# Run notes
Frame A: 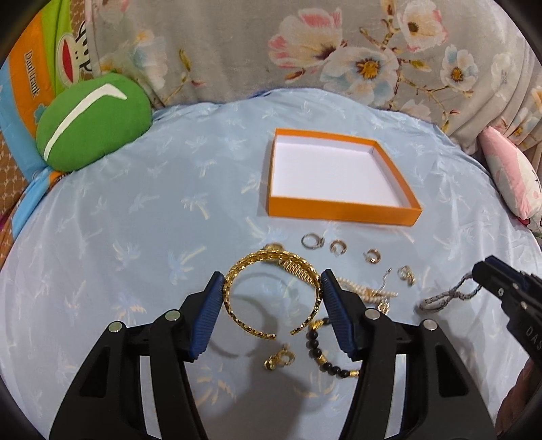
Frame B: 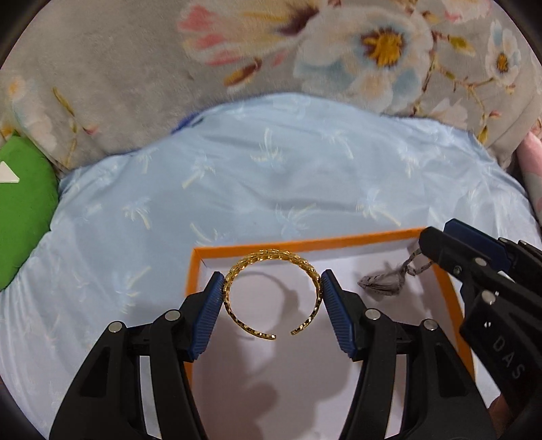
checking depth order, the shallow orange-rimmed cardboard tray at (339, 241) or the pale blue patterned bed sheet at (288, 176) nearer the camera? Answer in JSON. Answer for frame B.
{"estimate": "shallow orange-rimmed cardboard tray"}
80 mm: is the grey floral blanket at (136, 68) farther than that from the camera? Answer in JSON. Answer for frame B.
{"estimate": true}
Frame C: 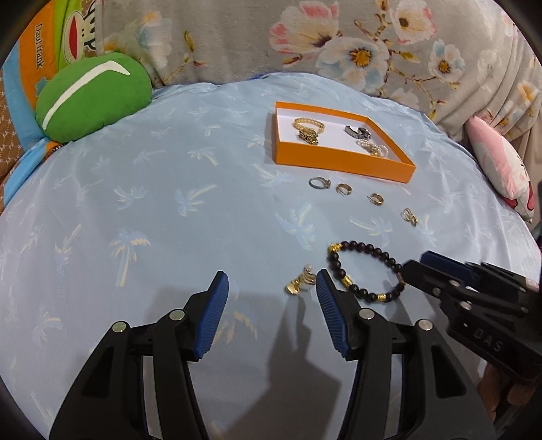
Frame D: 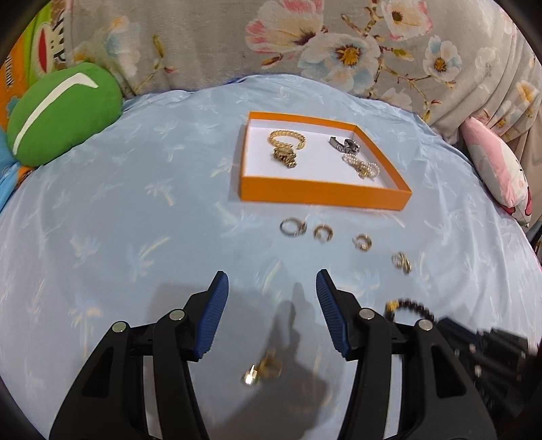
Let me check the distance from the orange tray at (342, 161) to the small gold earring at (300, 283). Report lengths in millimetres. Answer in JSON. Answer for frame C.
{"estimate_mm": 172}
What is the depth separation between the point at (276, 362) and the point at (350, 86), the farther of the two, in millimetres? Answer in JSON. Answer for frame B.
{"estimate_mm": 116}
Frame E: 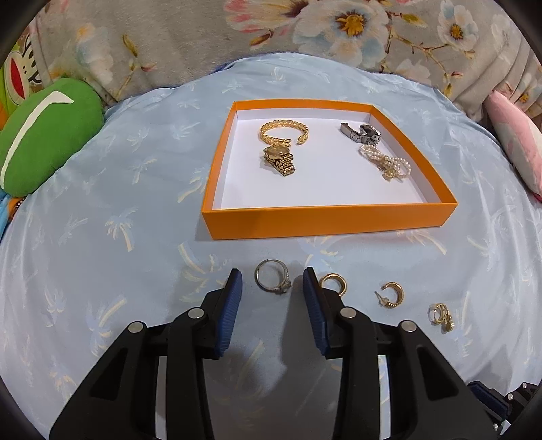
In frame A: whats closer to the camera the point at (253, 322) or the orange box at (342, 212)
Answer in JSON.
{"estimate": "point at (253, 322)"}
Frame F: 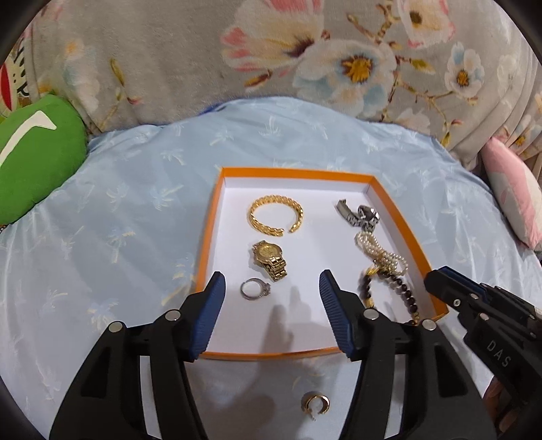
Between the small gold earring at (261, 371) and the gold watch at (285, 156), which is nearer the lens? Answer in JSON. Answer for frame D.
{"estimate": "small gold earring"}
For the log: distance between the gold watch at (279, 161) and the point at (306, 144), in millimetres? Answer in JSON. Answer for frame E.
{"estimate_mm": 60}
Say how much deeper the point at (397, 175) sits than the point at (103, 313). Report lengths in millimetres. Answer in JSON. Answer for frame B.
{"estimate_mm": 75}
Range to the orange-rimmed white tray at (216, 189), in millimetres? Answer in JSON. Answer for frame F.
{"estimate_mm": 216}
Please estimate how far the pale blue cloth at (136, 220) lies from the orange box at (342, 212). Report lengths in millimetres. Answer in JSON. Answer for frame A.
{"estimate_mm": 263}
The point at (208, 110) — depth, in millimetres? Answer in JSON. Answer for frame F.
{"estimate_mm": 376}
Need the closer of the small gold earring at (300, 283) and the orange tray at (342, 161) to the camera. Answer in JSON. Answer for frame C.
{"estimate": "small gold earring"}
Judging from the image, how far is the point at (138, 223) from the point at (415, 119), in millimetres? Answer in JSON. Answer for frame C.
{"estimate_mm": 698}
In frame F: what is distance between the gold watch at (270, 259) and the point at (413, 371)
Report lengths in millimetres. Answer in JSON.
{"estimate_mm": 137}
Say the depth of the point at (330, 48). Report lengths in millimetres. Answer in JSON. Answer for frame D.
{"estimate_mm": 370}
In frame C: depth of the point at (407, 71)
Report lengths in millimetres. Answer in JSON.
{"estimate_mm": 412}
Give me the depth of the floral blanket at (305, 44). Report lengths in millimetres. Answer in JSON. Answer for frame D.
{"estimate_mm": 365}
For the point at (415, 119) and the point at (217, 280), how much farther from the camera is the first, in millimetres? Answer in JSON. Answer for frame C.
{"estimate_mm": 355}
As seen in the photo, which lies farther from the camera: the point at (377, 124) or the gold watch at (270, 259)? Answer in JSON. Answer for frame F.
{"estimate": "point at (377, 124)"}
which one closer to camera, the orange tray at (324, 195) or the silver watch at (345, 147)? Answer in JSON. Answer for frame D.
{"estimate": "orange tray"}
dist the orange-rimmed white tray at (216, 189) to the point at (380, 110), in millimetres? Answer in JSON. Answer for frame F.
{"estimate_mm": 417}
